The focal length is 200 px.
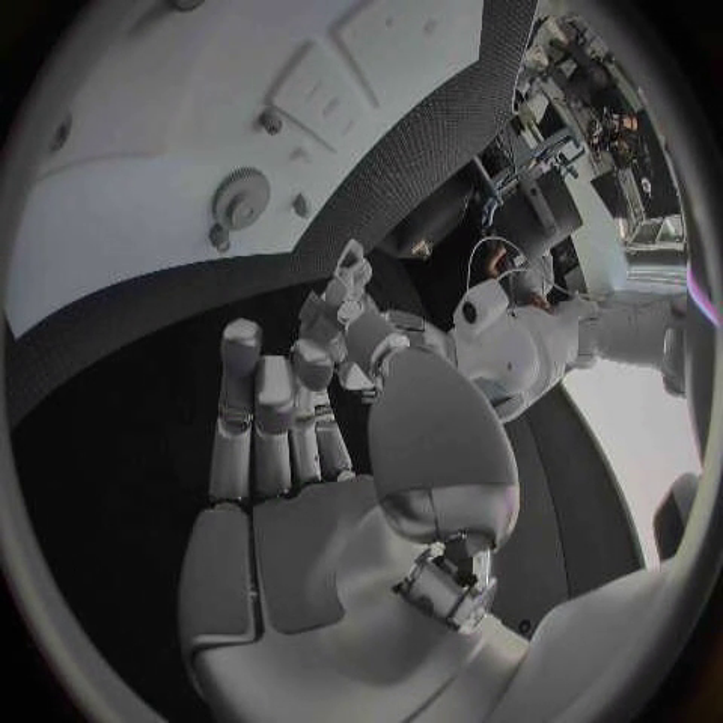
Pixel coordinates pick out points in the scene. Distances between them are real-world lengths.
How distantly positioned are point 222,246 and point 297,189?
10.7 centimetres

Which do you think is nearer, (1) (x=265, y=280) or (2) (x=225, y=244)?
(2) (x=225, y=244)

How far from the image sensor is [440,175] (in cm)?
43.2

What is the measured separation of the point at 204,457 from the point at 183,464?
0.191 feet

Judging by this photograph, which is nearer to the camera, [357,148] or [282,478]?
[282,478]

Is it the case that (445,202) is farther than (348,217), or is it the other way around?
(445,202)

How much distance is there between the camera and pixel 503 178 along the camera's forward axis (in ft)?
2.369

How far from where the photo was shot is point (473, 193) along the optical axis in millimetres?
1013

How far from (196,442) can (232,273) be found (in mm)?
376

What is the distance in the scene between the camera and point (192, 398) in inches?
16.86

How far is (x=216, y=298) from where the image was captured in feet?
0.915

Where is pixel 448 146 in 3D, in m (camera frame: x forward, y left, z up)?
(0.310, -0.194, 0.359)

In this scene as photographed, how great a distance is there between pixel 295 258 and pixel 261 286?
83 mm

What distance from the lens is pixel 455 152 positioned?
1.149ft

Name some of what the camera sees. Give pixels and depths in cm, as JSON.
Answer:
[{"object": "gear", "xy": [241, 196], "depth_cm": 14.8}]

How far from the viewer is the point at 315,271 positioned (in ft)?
1.679

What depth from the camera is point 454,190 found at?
102.4 cm

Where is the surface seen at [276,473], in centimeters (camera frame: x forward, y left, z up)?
(8.6, 3.7, -4.3)
